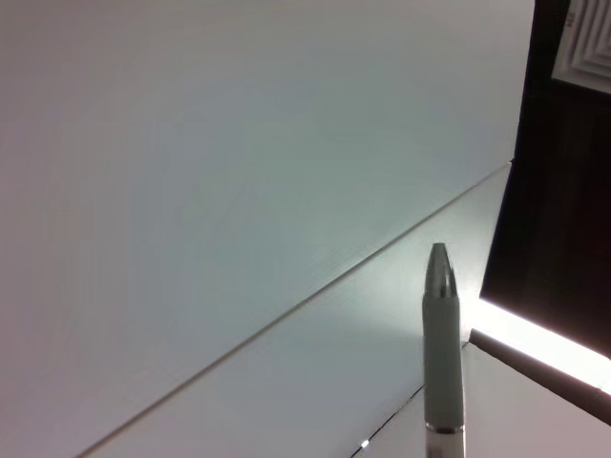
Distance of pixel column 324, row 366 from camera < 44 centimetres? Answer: No.
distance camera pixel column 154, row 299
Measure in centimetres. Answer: 47.2 centimetres.
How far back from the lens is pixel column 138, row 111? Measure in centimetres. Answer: 39.4 centimetres.
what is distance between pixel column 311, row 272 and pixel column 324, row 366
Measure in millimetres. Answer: 171 millimetres.
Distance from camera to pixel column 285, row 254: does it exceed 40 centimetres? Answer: Yes.
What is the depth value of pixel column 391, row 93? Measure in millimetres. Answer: 602 millimetres.
